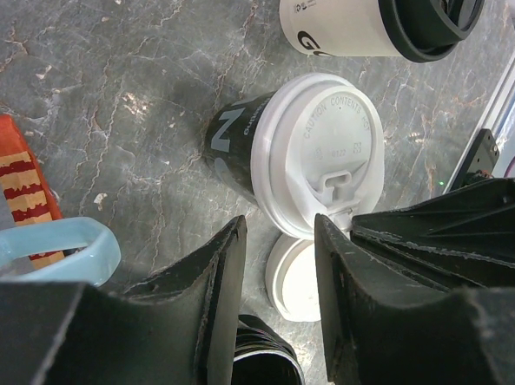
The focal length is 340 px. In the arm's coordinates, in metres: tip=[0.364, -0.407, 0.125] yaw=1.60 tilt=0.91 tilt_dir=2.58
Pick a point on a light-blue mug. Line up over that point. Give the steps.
Light-blue mug: pixel (61, 246)
Where the gripper would land: (261, 213)
Offset right in the picture ≈ -0.081 m
Offset up in the picture ≈ -0.004 m
Picture right, in the arm's axes = (cos(yaw), sin(yaw)) = (cos(1.60), sin(1.60)) = (-0.029, 1.000)
Picture up, in the arm's axes = (-sin(yaw), cos(yaw)) = (-1.000, -0.029)
Move = offset right × picture right + offset up × picture up = -0.081 × (-0.029, 1.000) + (-0.004) × (-1.000, -0.029) = (0.006, -0.081) m
Goal = tip + move = (0.364, -0.407) + (0.006, -0.081) = (0.370, -0.488) m
Distance to move = √(0.006² + (-0.081)²) = 0.081 m
Lined up already (within 0.02 m)? 0.081 ≥ 0.02, so no
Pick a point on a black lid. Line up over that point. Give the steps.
Black lid: pixel (382, 11)
Where the gripper would land: (261, 213)
Offset right in the picture ≈ 0.072 m
Offset up in the picture ≈ 0.100 m
Picture right, in the arm's axes = (cos(yaw), sin(yaw)) = (cos(1.60), sin(1.60)) = (-0.029, 1.000)
Picture up, in the arm's axes = (-sin(yaw), cos(yaw)) = (-1.000, -0.029)
Move = offset right × picture right + offset up × picture up = 0.072 × (-0.029, 1.000) + 0.100 × (-1.000, -0.029) = (-0.102, 0.069) m
Goal = tip + move = (0.364, -0.407) + (-0.102, 0.069) = (0.262, -0.338) m
Distance to move = √((-0.102)² + 0.069²) = 0.123 m
Lined up already (within 0.02 m)? 0.123 ≥ 0.02, so no
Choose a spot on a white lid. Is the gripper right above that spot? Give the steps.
White lid: pixel (323, 150)
Where the gripper would land: (261, 213)
Offset right in the picture ≈ 0.031 m
Offset up in the picture ≈ 0.028 m
Picture right, in the arm's axes = (cos(yaw), sin(yaw)) = (cos(1.60), sin(1.60)) = (-0.029, 1.000)
Picture up, in the arm's axes = (-sin(yaw), cos(yaw)) = (-1.000, -0.029)
Move = offset right × picture right + offset up × picture up = 0.031 × (-0.029, 1.000) + 0.028 × (-1.000, -0.029) = (-0.029, 0.030) m
Goal = tip + move = (0.364, -0.407) + (-0.029, 0.030) = (0.335, -0.377) m
Distance to move = √((-0.029)² + 0.030²) = 0.042 m
Lined up (within 0.02 m)? 0.042 ≥ 0.02, so no
